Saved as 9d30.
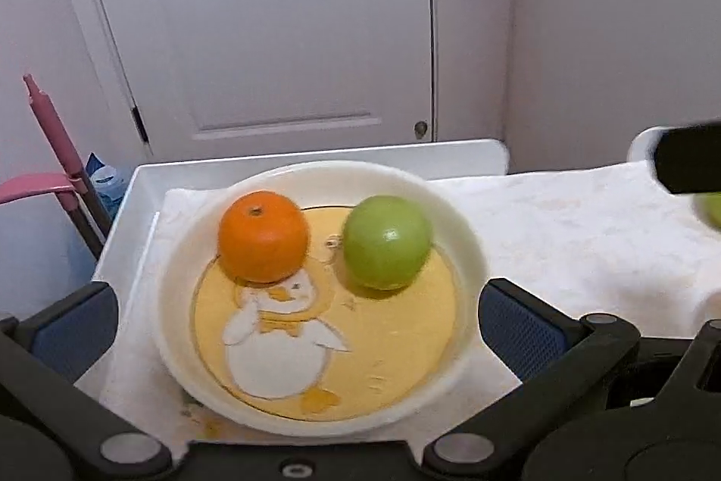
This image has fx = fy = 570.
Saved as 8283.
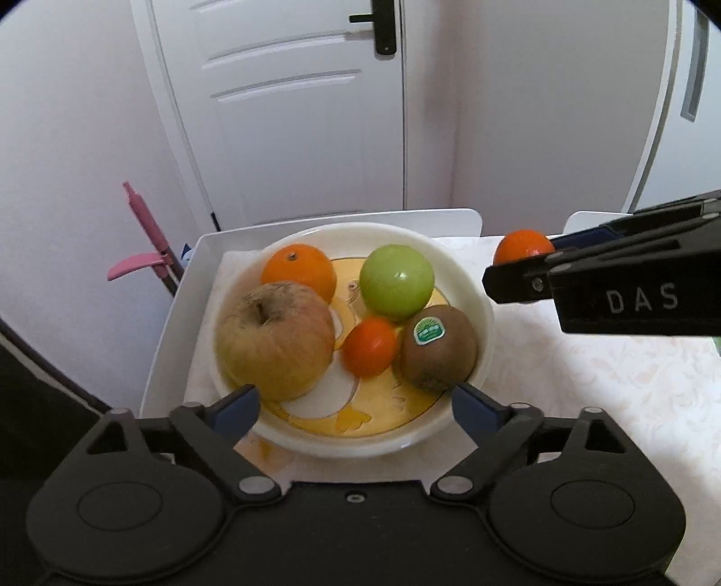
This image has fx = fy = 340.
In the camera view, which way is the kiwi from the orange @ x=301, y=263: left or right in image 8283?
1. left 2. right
2. right
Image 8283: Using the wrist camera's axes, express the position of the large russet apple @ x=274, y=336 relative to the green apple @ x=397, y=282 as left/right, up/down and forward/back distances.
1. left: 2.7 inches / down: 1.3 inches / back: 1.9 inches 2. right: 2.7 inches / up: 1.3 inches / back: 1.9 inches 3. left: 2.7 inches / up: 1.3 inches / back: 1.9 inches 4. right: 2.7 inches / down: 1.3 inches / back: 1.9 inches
1. left: 2.7 inches / down: 1.3 inches / back: 1.9 inches
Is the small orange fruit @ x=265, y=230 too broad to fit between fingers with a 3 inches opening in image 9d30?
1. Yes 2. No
2. No
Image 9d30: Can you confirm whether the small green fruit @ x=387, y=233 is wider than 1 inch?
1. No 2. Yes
2. Yes
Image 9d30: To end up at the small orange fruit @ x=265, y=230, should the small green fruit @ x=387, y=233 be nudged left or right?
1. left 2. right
1. left
